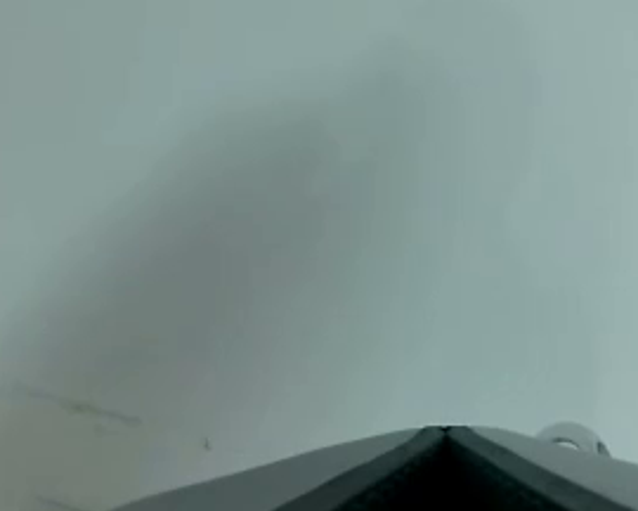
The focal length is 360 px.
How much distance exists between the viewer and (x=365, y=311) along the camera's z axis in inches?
14.89

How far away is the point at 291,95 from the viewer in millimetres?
369

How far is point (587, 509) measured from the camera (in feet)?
0.18

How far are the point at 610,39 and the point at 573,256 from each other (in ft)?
1.49

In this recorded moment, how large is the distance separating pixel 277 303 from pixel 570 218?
0.42 metres

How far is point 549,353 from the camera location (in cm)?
42.1

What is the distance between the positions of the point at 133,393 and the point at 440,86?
470 millimetres

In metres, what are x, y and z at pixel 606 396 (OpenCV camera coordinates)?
(0.459, 0.246, 0.443)

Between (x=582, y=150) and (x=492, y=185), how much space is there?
0.20 metres

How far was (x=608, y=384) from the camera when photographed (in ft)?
1.46

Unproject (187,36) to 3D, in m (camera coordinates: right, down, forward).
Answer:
(-0.146, -0.219, 0.351)

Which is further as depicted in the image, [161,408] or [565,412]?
[565,412]

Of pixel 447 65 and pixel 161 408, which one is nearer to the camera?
pixel 161 408

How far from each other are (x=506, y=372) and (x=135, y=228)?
451 millimetres

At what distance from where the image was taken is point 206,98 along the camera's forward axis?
1.164ft

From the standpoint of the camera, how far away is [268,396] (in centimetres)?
36.0

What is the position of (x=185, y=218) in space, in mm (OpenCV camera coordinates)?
(-127, -34, 351)

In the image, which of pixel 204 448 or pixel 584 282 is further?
pixel 584 282

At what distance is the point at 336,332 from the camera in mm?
373

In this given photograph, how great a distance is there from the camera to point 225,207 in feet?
1.17

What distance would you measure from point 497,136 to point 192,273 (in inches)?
15.31
